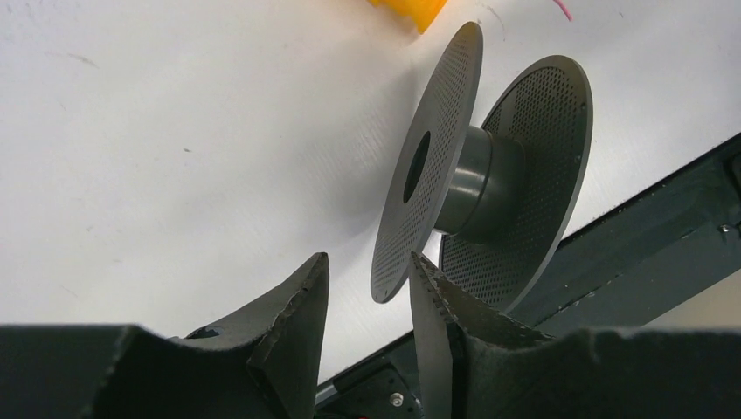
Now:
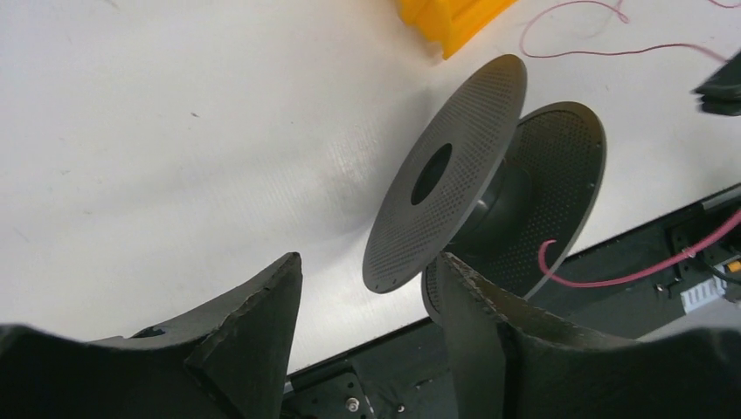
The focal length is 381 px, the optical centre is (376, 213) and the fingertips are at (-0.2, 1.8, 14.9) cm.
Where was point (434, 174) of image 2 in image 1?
[419, 166]
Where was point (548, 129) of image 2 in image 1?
[538, 91]
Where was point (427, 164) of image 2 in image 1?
[415, 154]
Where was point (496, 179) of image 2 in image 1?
[482, 160]
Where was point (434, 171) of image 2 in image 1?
[420, 163]
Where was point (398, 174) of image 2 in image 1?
[397, 165]
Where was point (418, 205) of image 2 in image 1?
[407, 203]
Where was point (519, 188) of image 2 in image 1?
[512, 163]
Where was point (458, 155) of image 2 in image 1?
[433, 144]
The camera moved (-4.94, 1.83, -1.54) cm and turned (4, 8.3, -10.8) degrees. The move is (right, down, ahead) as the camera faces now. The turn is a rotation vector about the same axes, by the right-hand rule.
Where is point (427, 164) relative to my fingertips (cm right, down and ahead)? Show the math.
Match in image 1: (415, 154)
Lens distortion: small
Corrected for the turn = (415, 154) rotated by (-4, -8.3, 10.8) degrees = (368, 184)
Parallax in x = 368 - 427 = -59 px
Pixels from centre = 368 - 376 = -8 px
Depth = (focal length · move right - pixels from centre · move ahead) / parallax = (381 · (-4.94) - (-8) · (-1.54)) / (-59) = (-1882.14 - 12.32) / (-59) = -1894.46 / (-59) = 32.1 cm
Right of the camera = (x - centre x) · depth / focal length = (427 - 376) · 32.1 / 381 = 4.3 cm
Down from the camera = (y - centre y) · depth / focal length = (164 - 213) · 32.1 / 381 = -4.1 cm
From the fingertips = (right, down, depth) - fingertips = (4.3, -4.1, 32.1) - (-0.2, 1.8, 14.9) = (4.5, -5.9, 17.2) cm
If I closed now, would that point be between the fingertips? no
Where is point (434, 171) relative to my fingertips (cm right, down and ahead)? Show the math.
Match in image 1: (420, 163)
Lens distortion: small
Corrected for the turn = (420, 163) rotated by (-4, -8.3, 10.8) degrees = (371, 194)
Parallax in x = 371 - 434 = -63 px
Pixels from centre = 371 - 376 = -5 px
Depth = (focal length · move right - pixels from centre · move ahead) / parallax = (381 · (-4.94) - (-5) · (-1.54)) / (-63) = (-1882.14 - 7.7) / (-63) = -1889.84 / (-63) = 30.0 cm
Right of the camera = (x - centre x) · depth / focal length = (434 - 376) · 30.0 / 381 = 4.6 cm
Down from the camera = (y - centre y) · depth / focal length = (171 - 213) · 30.0 / 381 = -3.3 cm
From the fingertips = (right, down, depth) - fingertips = (4.6, -3.3, 30.0) - (-0.2, 1.8, 14.9) = (4.8, -5.1, 15.1) cm
If I closed now, would that point be between the fingertips? no
